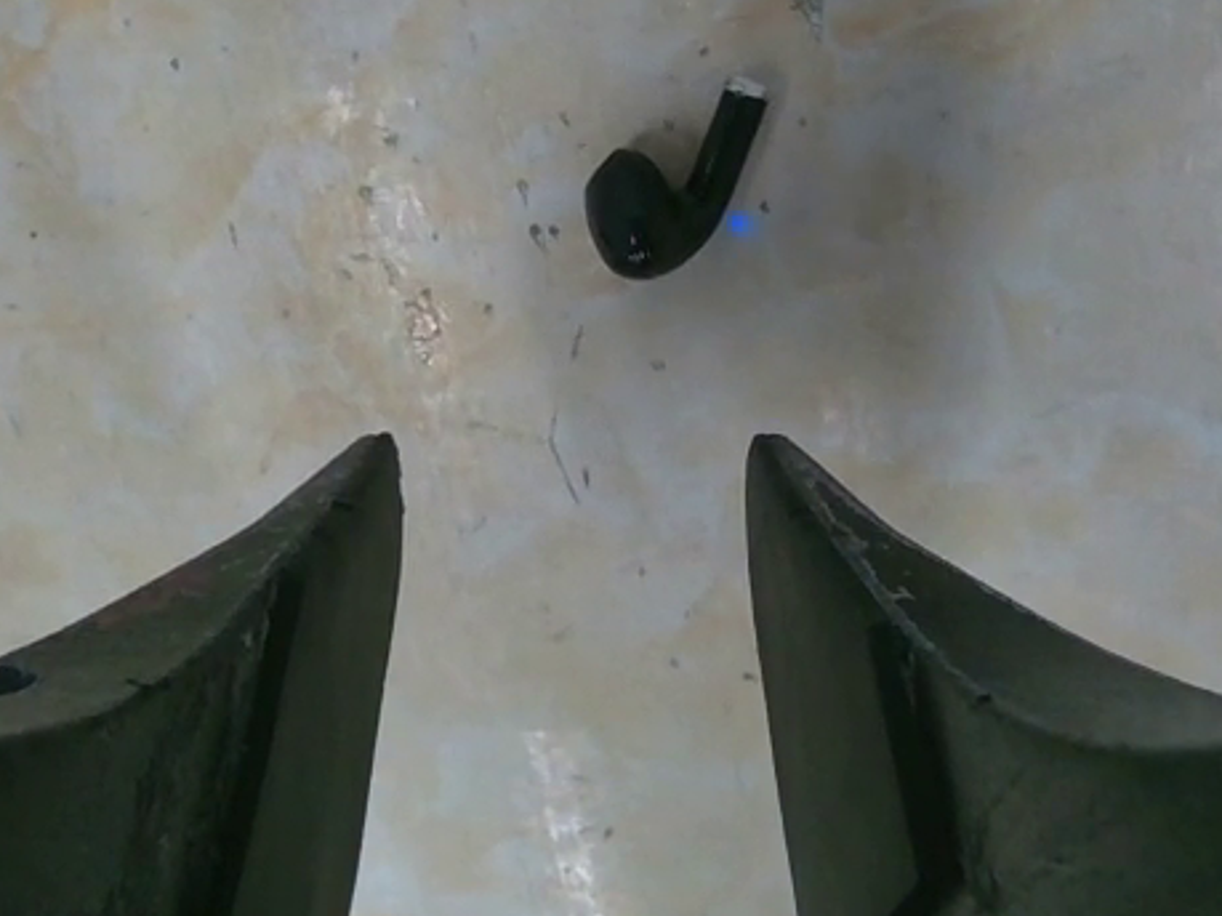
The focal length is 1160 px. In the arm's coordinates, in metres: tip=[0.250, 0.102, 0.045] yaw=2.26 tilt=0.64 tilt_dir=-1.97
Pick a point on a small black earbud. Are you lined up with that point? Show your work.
Small black earbud: at (656, 222)
Where the gripper would land if lowered vertically: (645, 372)
Offset right in the picture ≈ 0.003 m
Offset up in the picture ≈ 0.026 m
Picture right, in the arm's axes = (cos(yaw), sin(yaw)) = (cos(2.26), sin(2.26)) = (-0.636, 0.772)
Picture up, in the arm's axes = (-sin(yaw), cos(yaw)) = (-0.772, -0.636)
Move = offset right * picture right + offset up * picture up = 0.003 * (-0.636, 0.772) + 0.026 * (-0.772, -0.636) = (-0.022, -0.014) m
Target = tip + move = (0.250, 0.102) + (-0.022, -0.014) = (0.228, 0.088) m
Length of the move = sqrt((-0.022)^2 + (-0.014)^2) = 0.026 m
Lined up (within 0.02 m)? 0.026 >= 0.02, so no
